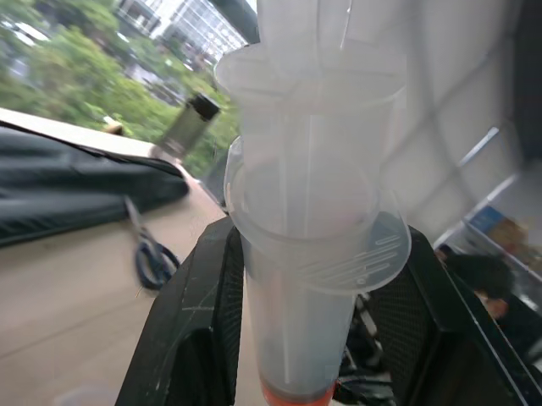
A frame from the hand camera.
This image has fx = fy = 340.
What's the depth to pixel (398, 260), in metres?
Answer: Roughly 0.069 m from the viewpoint.
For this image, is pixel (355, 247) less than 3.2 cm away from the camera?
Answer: Nope.
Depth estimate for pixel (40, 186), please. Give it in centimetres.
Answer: Approximately 37.7 cm.
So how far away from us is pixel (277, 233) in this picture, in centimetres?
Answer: Depth: 7.4 cm.
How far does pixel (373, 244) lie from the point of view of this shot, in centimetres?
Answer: The camera is 7.3 cm from pixel (373, 244).
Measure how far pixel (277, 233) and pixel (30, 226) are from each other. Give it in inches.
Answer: That's roughly 14.4 in.
